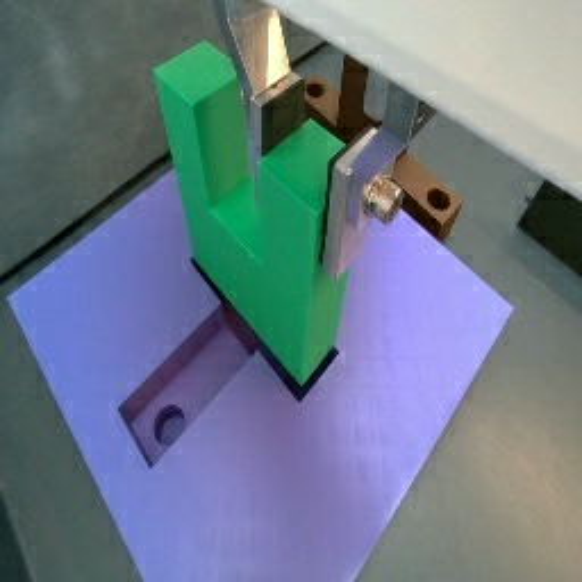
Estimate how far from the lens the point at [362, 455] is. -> Approximately 18.6 centimeters
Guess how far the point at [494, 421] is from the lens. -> Approximately 24.8 centimeters
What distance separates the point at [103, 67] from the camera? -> Approximately 31.6 centimeters
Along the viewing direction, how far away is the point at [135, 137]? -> Approximately 33.4 centimeters
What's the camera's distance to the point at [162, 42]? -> Approximately 33.9 centimeters
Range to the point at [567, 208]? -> Approximately 28.4 centimeters
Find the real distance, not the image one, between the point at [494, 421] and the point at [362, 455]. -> Approximately 12.4 centimeters
